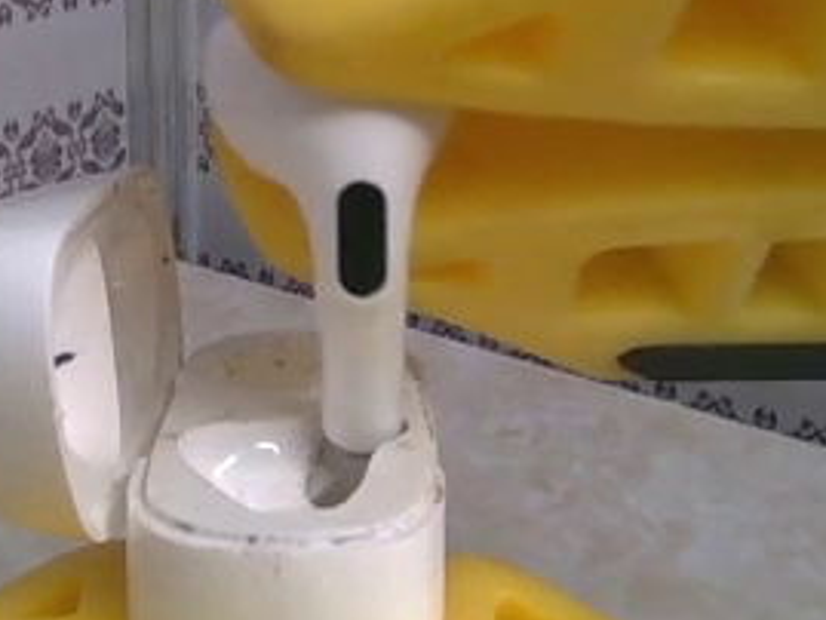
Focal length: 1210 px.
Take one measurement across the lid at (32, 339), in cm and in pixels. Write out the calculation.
Physical size ≈ 2.2 cm
Endpoints: (13, 199), (59, 536)
Size in pixels = √((59 − 13)² + (536 − 199)²) = 340 px
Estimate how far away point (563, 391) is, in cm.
67.7
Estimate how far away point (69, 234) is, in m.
0.078
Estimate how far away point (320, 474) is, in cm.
7.8
